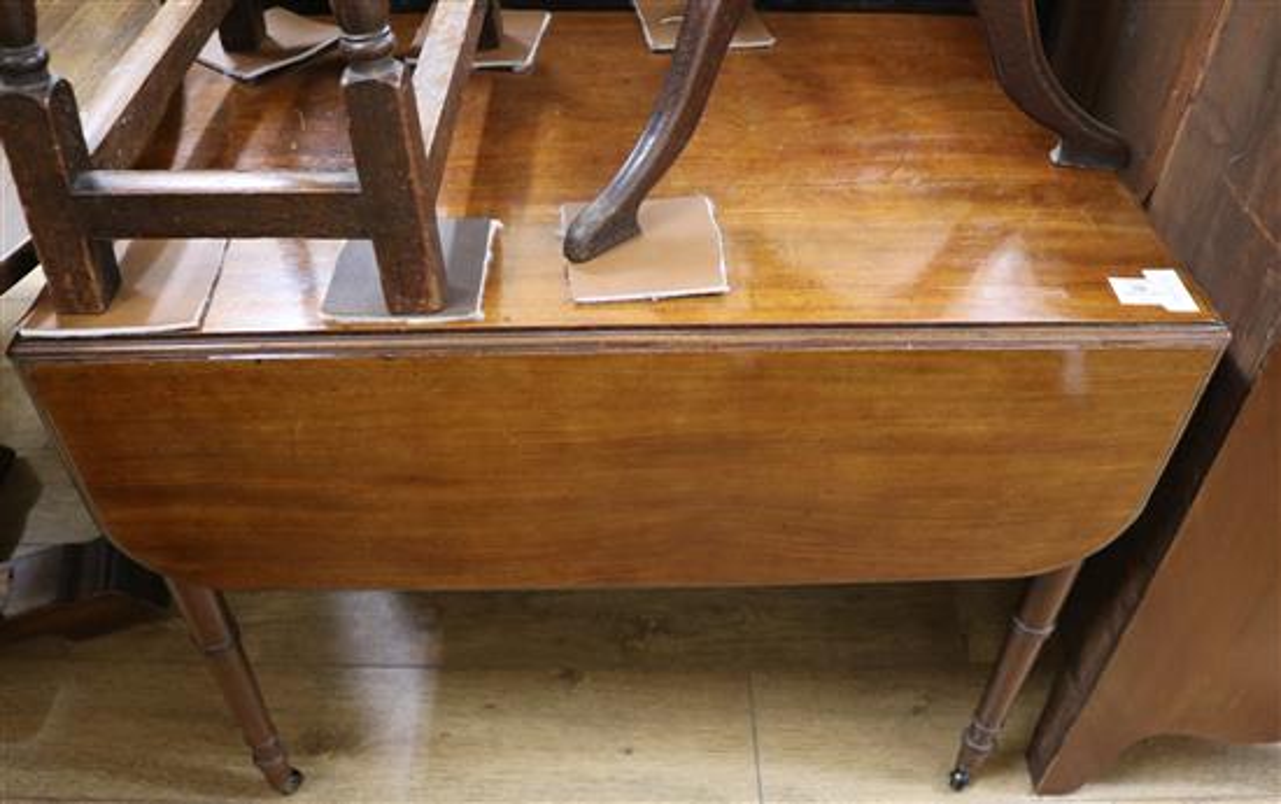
the table top max extent (feet):
2.8
the small white paper slip length (feet):
0.2
nearer of the turned table leg at 1011,670 and the small white paper slip:
small white paper slip
